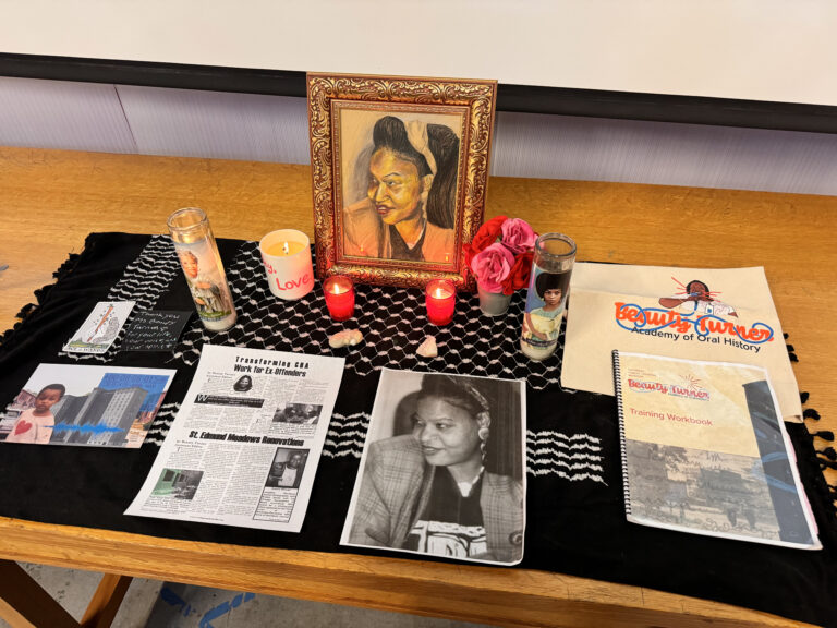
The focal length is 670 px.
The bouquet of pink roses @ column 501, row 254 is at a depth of 100.9 centimeters.
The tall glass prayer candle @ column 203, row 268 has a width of 5.8 centimeters.
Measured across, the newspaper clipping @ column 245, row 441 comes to 22.5 centimeters.
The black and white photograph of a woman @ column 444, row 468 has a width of 22.4 centimeters.
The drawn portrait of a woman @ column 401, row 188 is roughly 23.2 centimeters across.
